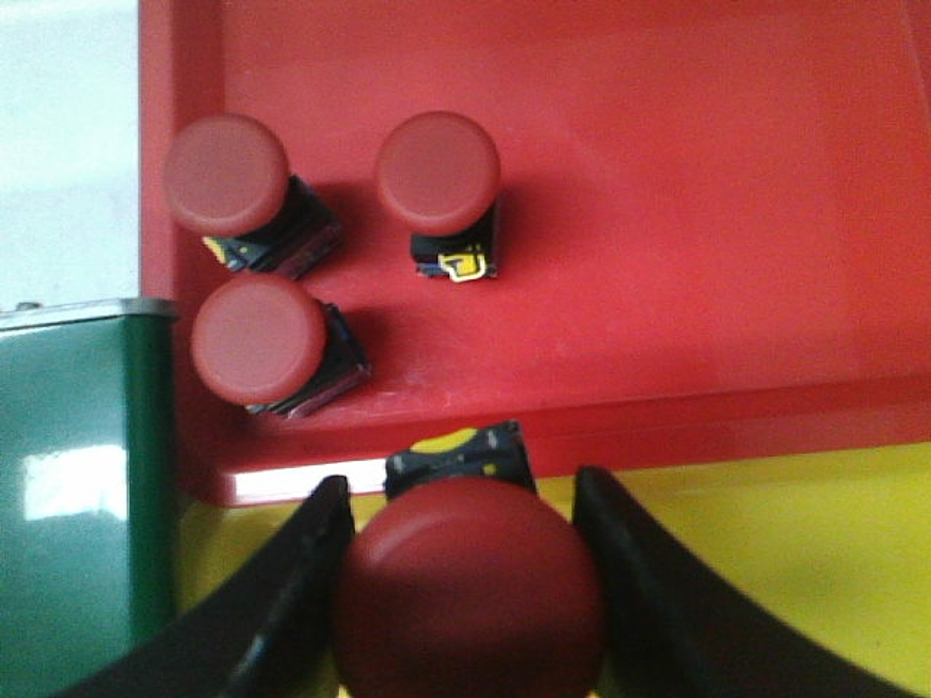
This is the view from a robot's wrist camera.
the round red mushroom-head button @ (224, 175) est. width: 3.7 cm
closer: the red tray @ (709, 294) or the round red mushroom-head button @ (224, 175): The round red mushroom-head button
